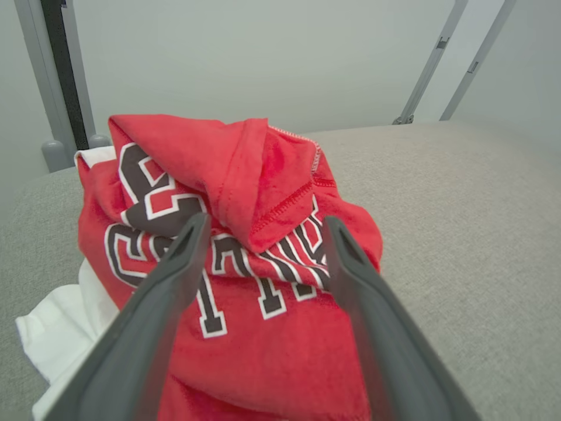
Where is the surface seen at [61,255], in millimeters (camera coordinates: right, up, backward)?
(-175, -36, -216)

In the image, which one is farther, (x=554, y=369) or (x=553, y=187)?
(x=553, y=187)

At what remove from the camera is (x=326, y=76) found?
0.783 m

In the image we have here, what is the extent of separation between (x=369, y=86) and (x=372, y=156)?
1.953 feet

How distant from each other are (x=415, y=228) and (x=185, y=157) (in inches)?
10.10

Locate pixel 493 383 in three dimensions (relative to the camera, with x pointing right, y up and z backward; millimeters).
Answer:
(151, -123, -201)

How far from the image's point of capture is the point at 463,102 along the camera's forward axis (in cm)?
91.0

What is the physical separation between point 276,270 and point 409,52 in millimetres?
1017

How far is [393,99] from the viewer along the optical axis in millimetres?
1027

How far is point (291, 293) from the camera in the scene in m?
0.143

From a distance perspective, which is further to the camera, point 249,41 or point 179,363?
point 249,41

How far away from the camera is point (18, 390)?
15.0cm

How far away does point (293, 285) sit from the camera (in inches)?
5.63

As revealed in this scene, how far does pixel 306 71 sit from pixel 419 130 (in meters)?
0.331

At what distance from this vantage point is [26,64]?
0.417m

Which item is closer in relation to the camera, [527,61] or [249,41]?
[249,41]

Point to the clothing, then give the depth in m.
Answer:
(246, 175), 0.134 m

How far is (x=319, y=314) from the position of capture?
0.137 metres
